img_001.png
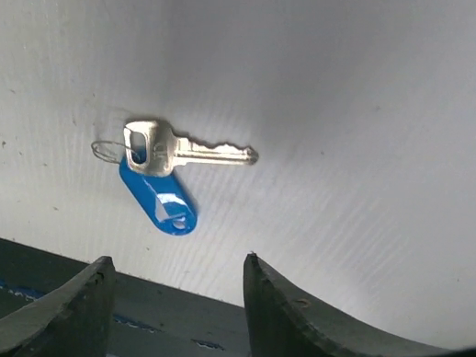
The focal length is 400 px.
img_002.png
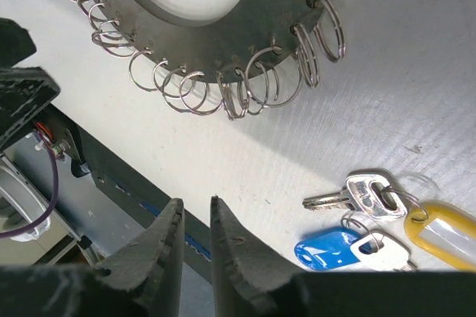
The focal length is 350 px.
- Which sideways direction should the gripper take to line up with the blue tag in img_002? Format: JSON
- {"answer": "right"}
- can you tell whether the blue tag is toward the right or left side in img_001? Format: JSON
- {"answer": "left"}
